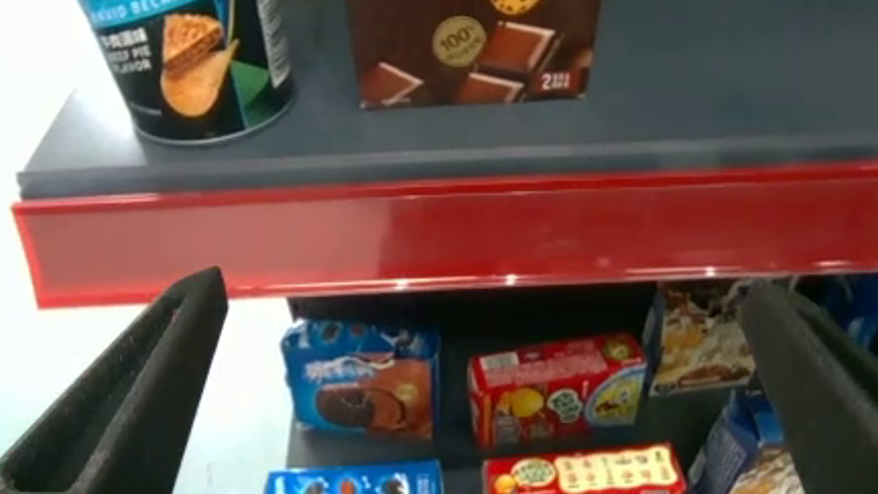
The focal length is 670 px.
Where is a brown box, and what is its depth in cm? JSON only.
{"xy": [474, 31], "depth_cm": 23.5}
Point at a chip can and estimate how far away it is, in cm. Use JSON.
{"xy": [183, 15], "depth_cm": 21.4}
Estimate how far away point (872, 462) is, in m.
0.09
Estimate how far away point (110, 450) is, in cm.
8.7
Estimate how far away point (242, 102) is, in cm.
24.1
